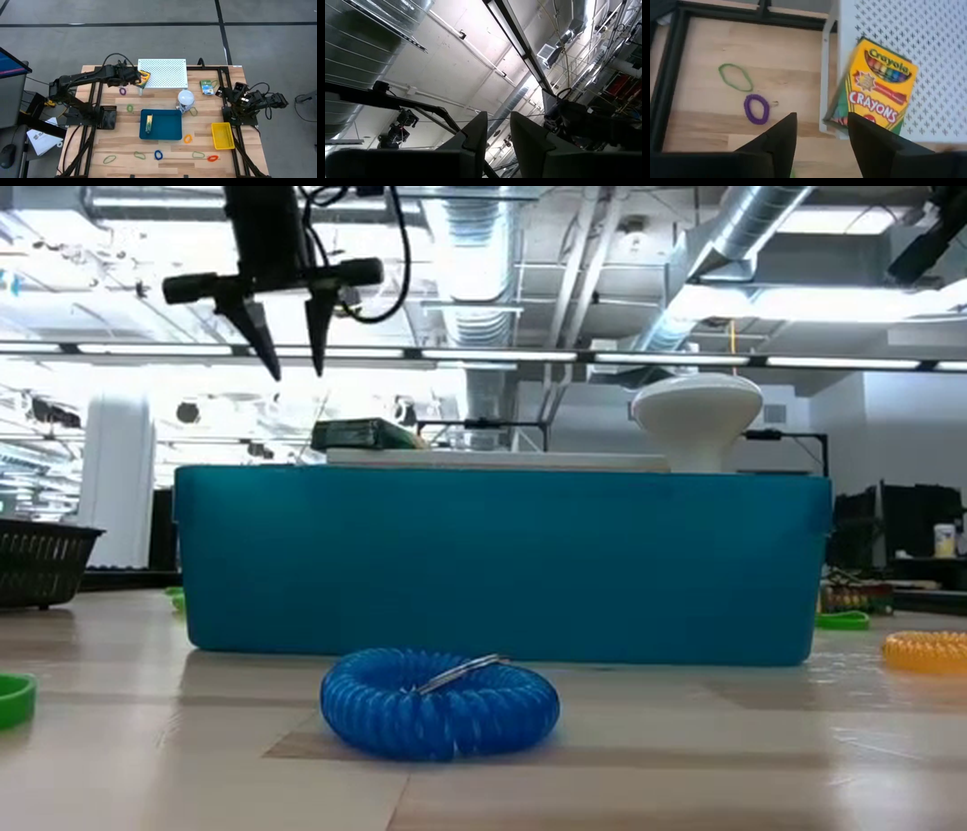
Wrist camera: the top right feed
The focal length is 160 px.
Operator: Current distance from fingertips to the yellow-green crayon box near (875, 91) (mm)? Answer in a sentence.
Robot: The gap from the gripper tips to the yellow-green crayon box near (875, 91) is around 81 mm.
